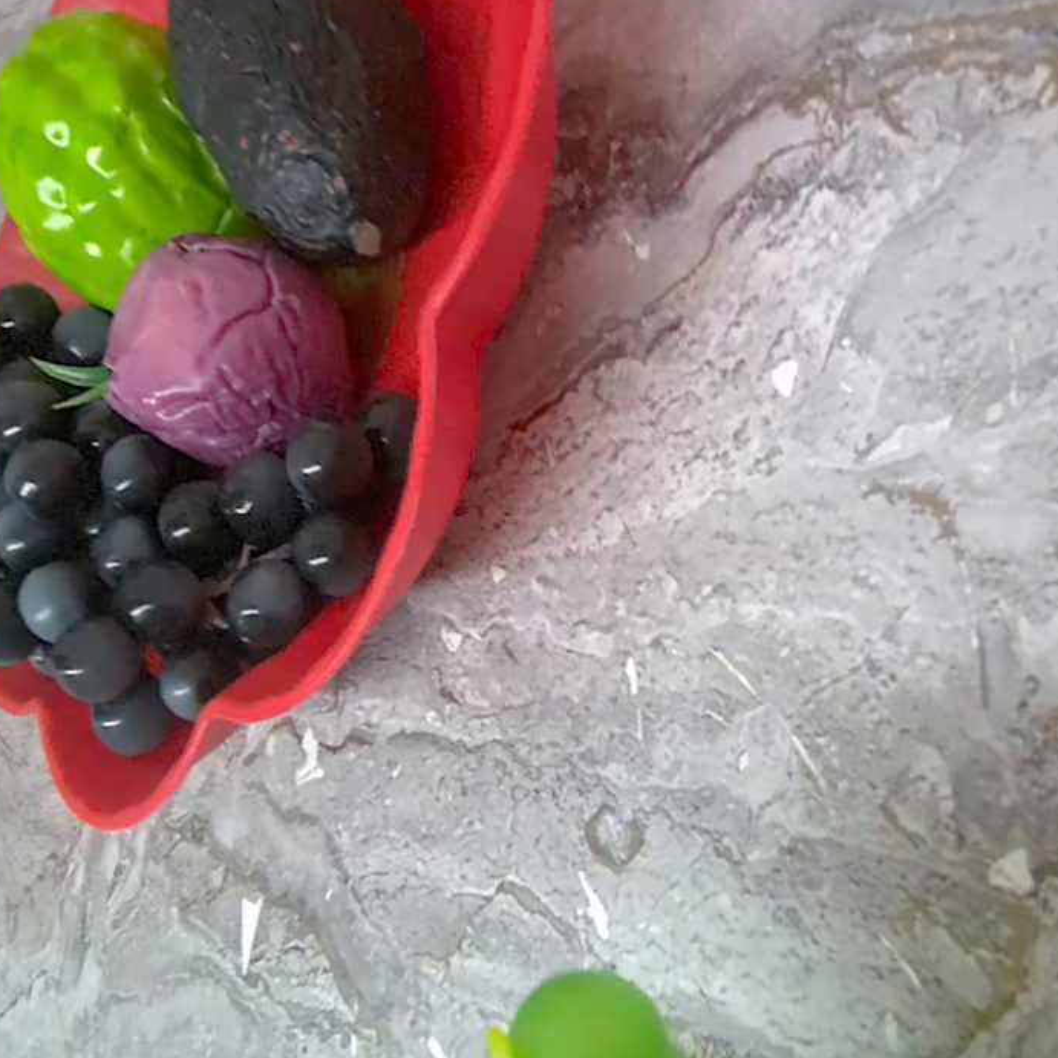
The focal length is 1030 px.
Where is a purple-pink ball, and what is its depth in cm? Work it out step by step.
Position in the image: (230, 334)
Edges: (108, 367), (344, 328)
Apparent size = √((344 - 108)² + (367 - 328)²) = 239 px
Actual size ≈ 5.3 cm
Distance = focal length · actual size / apparent size = 1030 · 5.3 / 239 = 22.8 cm
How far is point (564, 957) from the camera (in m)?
0.20
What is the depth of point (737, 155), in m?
0.19
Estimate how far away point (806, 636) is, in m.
0.17
